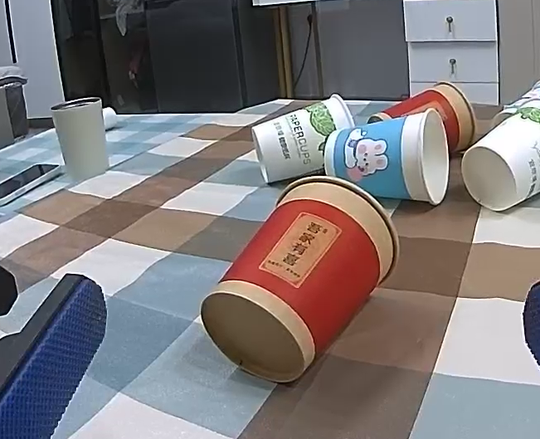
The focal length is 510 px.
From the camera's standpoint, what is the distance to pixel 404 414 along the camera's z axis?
198mm

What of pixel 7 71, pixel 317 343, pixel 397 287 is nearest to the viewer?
pixel 317 343

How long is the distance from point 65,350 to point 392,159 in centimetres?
30.3

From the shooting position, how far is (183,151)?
23.50 inches

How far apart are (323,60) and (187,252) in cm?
218.5

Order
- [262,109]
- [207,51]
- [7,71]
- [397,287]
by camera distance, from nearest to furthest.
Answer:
[397,287]
[262,109]
[7,71]
[207,51]

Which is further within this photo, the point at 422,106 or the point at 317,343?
the point at 422,106

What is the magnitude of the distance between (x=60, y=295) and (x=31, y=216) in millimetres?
392

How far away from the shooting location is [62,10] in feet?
8.50

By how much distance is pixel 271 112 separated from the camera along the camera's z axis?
0.73 metres

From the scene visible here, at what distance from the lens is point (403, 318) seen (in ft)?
0.85

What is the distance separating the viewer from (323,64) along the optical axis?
7.806 ft

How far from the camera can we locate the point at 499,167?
13.14 inches

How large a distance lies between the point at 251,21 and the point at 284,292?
2115 millimetres

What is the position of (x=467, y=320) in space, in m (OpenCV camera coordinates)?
(0.100, 0.055, 0.247)

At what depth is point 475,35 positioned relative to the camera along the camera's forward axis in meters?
1.63

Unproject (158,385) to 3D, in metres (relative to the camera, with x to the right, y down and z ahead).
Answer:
(-0.054, 0.081, 0.234)

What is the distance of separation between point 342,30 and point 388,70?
0.971 feet

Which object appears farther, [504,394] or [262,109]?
[262,109]

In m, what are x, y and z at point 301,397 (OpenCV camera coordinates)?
(0.013, 0.080, 0.217)

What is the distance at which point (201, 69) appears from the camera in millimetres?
2185

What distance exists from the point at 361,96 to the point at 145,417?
2.29 meters
